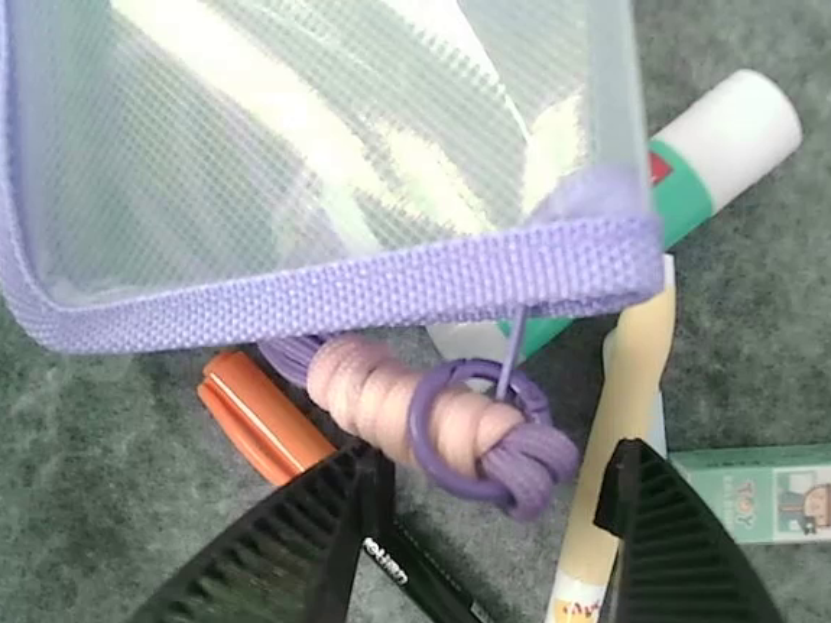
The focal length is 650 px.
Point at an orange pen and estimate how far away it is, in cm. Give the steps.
Location: (262, 412)
Edges: (233, 442), (284, 394)
Size in pixels = √((284 − 233)² + (442 − 394)²) = 70 px
Physical size ≈ 1.5 cm
Distance = focal length × physical size / size in pixels = 650 × 1.5 / 70 = 13.9 cm
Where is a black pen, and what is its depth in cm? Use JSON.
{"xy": [441, 609], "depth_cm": 14.7}
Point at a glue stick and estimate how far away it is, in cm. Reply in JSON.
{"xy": [723, 145], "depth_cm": 12.2}
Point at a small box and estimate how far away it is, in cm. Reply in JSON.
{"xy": [781, 493], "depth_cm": 13.1}
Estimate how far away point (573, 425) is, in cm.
14.7
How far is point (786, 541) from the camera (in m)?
0.132
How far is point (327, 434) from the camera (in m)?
0.152
